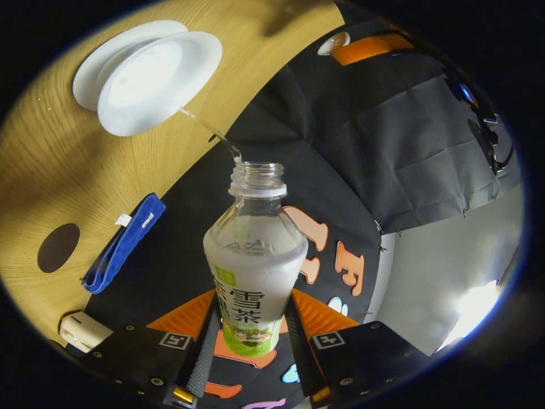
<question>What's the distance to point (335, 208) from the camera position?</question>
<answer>The depth is 38.0 in.</answer>
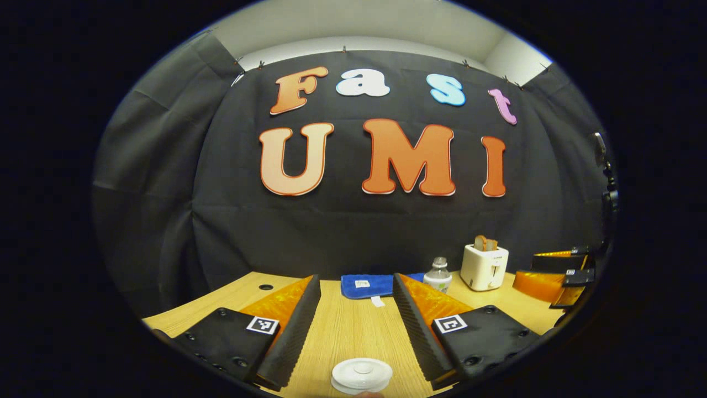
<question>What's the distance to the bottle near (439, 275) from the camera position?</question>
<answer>The depth is 11.3 in.</answer>
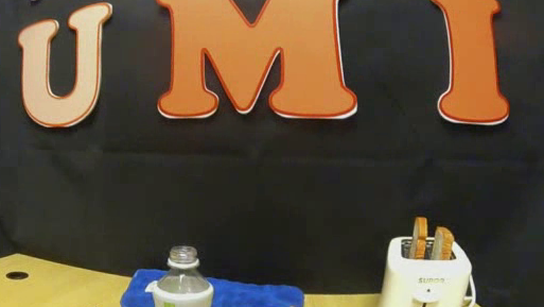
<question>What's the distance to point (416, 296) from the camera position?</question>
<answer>The depth is 14.4 in.</answer>
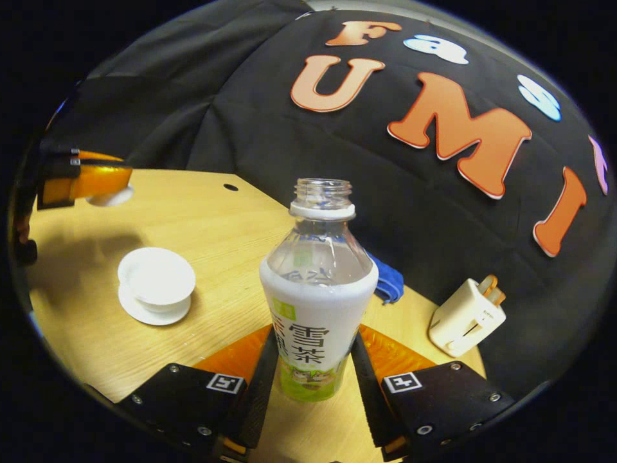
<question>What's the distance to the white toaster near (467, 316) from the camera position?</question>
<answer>The depth is 11.5 in.</answer>
